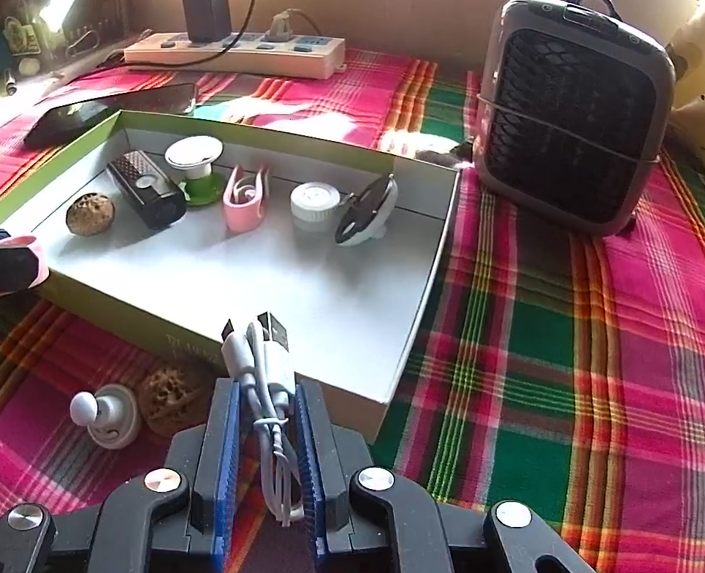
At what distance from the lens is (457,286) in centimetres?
22.9

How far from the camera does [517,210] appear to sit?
0.277 meters

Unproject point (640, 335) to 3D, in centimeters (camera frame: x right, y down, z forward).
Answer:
(16.5, 2.7, 21.6)

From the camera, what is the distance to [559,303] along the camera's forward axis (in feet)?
0.744

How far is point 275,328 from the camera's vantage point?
0.444 feet

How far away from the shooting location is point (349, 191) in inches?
10.43

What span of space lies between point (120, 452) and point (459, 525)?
138 mm

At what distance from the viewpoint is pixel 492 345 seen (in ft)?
0.673

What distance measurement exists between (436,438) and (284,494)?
7.9 cm

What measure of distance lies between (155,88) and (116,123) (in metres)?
0.118

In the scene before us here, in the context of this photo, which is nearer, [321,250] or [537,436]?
[537,436]

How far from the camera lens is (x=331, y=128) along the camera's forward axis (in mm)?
333

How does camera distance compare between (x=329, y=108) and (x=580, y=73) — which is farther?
(x=329, y=108)

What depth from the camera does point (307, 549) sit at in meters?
0.137

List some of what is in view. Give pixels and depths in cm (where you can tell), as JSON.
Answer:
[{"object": "white knob", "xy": [109, 415], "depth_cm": 14.1}, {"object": "coiled white USB cable", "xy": [266, 375]}]

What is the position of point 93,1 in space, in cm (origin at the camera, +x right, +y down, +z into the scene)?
(-34.8, -41.4, 46.9)

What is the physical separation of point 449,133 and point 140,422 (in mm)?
309

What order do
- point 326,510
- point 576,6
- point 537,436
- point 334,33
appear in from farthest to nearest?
point 334,33 > point 576,6 > point 537,436 > point 326,510
